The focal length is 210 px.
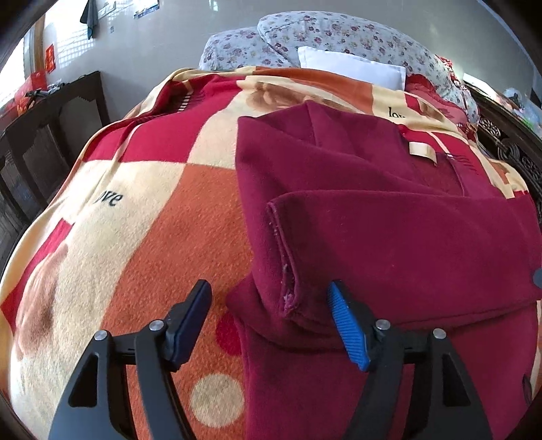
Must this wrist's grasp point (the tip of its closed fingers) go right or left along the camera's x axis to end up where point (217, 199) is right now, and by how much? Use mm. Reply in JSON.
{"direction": "left", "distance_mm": 41}

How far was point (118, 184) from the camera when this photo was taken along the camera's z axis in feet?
0.56

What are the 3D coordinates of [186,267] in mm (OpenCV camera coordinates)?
(-56, 27, 131)

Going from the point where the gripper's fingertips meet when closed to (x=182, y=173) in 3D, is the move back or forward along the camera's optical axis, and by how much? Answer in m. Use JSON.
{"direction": "forward", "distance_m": 0.042}

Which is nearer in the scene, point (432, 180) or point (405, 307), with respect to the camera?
point (405, 307)

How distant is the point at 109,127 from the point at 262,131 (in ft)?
1.00

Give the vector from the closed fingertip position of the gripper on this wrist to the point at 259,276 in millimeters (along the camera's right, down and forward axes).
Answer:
(-6, -7, -16)

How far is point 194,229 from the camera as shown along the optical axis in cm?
14.7

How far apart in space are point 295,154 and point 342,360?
13.5cm

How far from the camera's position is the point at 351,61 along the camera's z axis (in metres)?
0.51

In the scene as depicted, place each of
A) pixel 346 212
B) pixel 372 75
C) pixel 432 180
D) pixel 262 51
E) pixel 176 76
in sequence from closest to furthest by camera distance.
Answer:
pixel 346 212 → pixel 432 180 → pixel 176 76 → pixel 372 75 → pixel 262 51

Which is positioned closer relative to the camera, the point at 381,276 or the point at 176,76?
the point at 381,276

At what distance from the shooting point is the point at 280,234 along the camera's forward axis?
0.11m

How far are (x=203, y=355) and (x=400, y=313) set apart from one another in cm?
12.4

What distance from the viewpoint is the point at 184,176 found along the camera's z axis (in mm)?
171

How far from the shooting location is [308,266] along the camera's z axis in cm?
11.0

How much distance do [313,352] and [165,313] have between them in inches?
3.65

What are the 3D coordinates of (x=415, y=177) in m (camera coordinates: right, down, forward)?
(0.135, -0.046, 0.154)

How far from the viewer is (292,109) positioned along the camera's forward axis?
0.512 ft

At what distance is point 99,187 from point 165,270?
0.16m

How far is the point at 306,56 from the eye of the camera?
53.8 centimetres

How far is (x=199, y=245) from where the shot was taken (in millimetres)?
141

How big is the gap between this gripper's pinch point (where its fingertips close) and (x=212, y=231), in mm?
55

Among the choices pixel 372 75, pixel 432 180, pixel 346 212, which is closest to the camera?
pixel 346 212

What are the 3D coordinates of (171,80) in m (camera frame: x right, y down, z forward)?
(-0.191, -0.286, 0.295)

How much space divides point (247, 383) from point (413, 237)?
0.14 meters

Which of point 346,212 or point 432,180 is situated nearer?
point 346,212
